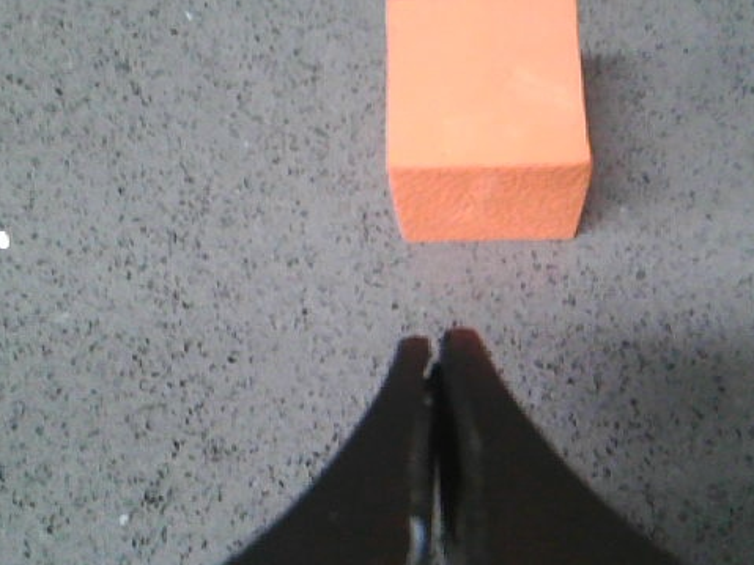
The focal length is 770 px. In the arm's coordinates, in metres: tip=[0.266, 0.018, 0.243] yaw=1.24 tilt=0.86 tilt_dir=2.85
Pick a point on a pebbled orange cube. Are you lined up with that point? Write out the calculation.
Pebbled orange cube: pixel (488, 121)
Where the gripper would land, going straight down: (477, 502)
Offset right in the image: about 0.009 m
Offset up in the image: about 0.094 m
Image right, in the arm's axes = (cos(yaw), sin(yaw)) = (cos(1.24), sin(1.24)) = (0.325, 0.946)
Image up, in the arm's axes = (-sin(yaw), cos(yaw)) = (-0.946, 0.325)
Move = offset right * image right + offset up * image up = 0.009 * (0.325, 0.946) + 0.094 * (-0.946, 0.325) = (-0.086, 0.039) m
Target = tip + move = (0.266, 0.018) + (-0.086, 0.039) = (0.180, 0.057) m
Length of the move = sqrt((-0.086)^2 + 0.039^2) = 0.094 m
Lined up (within 0.02 m)? 0.094 >= 0.02, so no
